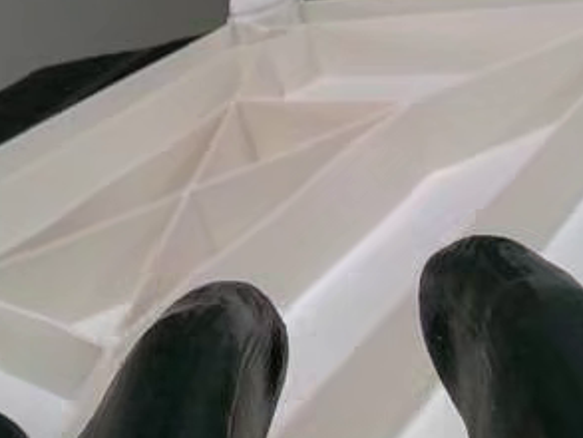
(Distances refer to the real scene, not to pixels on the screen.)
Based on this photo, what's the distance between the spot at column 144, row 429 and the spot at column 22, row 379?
24 centimetres.
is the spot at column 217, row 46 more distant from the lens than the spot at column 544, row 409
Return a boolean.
True
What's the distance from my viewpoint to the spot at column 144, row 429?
7 centimetres.
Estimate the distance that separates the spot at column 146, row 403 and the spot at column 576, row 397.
4 centimetres.
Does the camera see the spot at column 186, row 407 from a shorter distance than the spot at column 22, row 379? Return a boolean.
True
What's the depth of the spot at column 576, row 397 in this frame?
6 centimetres.
